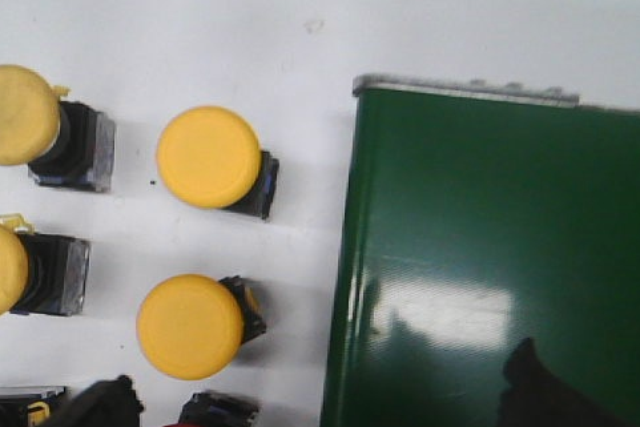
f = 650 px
### Of right or left, which half of the picture lacks the yellow button at pixel x=190, y=317?
right

### Would you need to add to the yellow button at pixel x=190, y=317's x-coordinate to reach the centre's x?
yes

